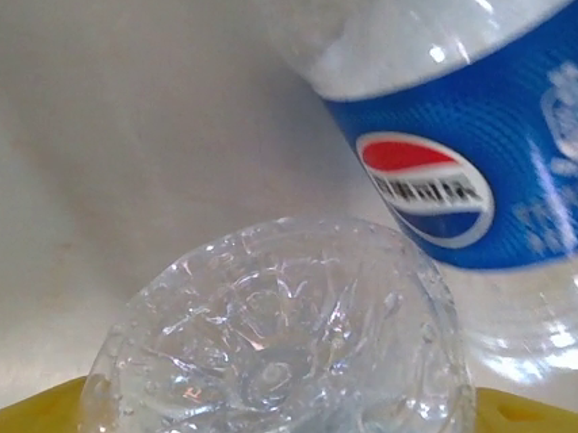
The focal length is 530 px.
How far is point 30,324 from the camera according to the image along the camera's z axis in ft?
0.35

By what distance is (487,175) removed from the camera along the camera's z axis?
0.08 meters

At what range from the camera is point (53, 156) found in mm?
99

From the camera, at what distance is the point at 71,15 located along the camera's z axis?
0.09m

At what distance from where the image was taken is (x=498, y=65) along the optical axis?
0.07 meters

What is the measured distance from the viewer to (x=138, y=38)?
100mm

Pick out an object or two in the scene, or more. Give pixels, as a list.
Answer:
- clear bottle (497, 135)

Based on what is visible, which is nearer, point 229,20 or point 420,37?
point 420,37

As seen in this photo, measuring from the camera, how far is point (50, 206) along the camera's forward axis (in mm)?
102

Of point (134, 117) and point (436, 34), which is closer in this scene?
point (436, 34)

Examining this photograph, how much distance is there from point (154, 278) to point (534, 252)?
0.248 feet

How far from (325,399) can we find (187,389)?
1.9 cm

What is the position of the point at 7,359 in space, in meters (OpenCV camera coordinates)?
(-0.057, 0.029, 0.107)

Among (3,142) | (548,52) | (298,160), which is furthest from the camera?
(298,160)

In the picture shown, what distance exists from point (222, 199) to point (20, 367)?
0.06 m

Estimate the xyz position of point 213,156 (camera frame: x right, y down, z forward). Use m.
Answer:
(-0.016, -0.013, 0.114)

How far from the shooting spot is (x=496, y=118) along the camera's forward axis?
77 millimetres

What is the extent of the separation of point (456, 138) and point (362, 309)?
30 millimetres
